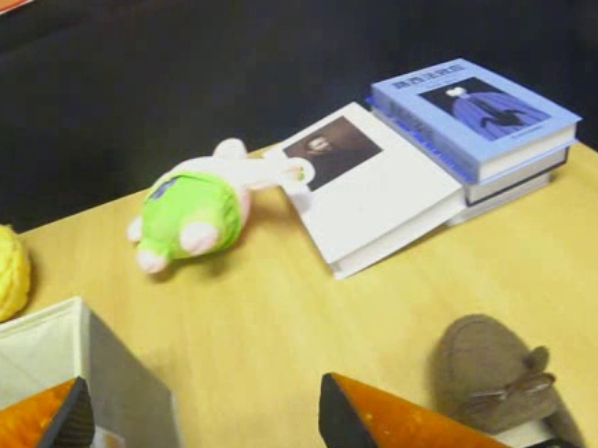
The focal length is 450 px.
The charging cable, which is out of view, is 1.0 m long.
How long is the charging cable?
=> The charging cable is 1.0 m long.
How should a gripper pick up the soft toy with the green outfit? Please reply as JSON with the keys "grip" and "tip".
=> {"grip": "gentle", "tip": "Close around the body rather than pulling on an ear or limb."}
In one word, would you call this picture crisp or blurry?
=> Blurry
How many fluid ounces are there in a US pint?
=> There are 16 US fluid ounces in a US pint.
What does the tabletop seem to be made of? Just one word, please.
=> Wood
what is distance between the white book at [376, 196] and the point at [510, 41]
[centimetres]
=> 63.9
